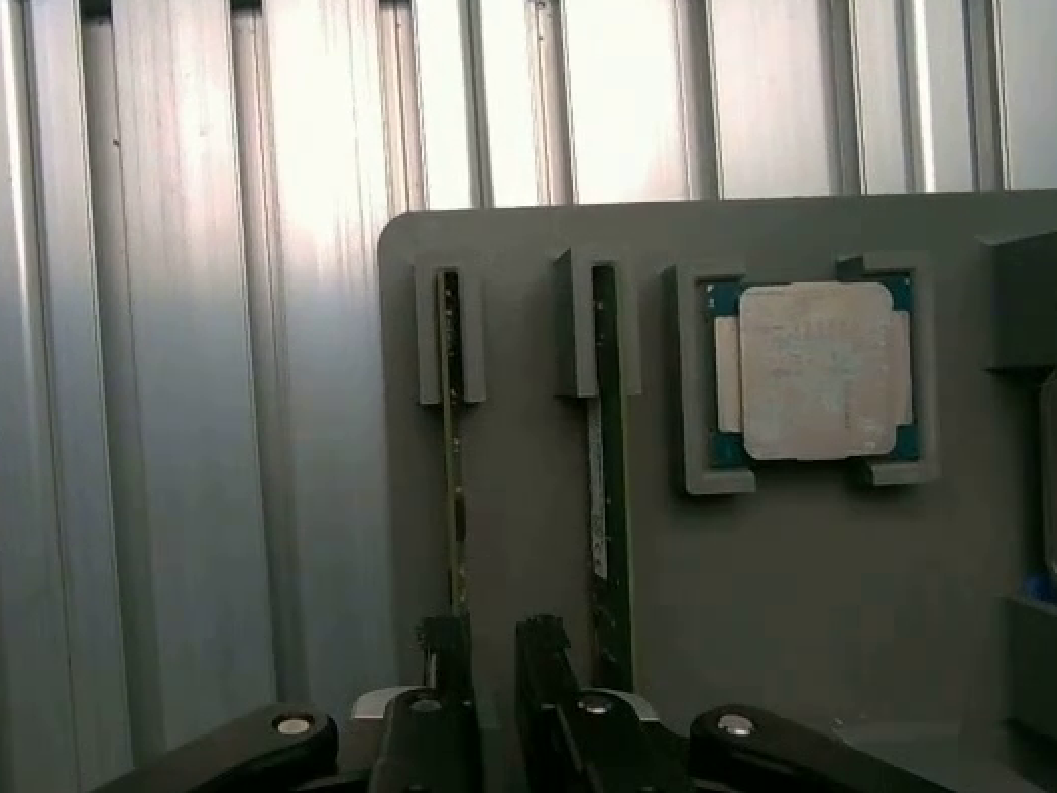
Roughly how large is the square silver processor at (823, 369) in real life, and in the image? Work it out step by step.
Physical size ≈ 4.3 cm
Edges: (823, 283), (823, 459)
Apparent size = 459 − 283 = 176 px
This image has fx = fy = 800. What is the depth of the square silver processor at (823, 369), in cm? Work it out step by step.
Distance = focal length × physical size ÷ apparent size = 800 × 4.3 ÷ 176 = 19.5 cm
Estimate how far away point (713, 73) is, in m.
0.21
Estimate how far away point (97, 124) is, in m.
0.21
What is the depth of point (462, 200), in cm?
21.2
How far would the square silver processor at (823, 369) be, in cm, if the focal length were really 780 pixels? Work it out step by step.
Distance = focal length × physical size ÷ apparent size = 780 × 4.3 ÷ 176 = 19.1 cm
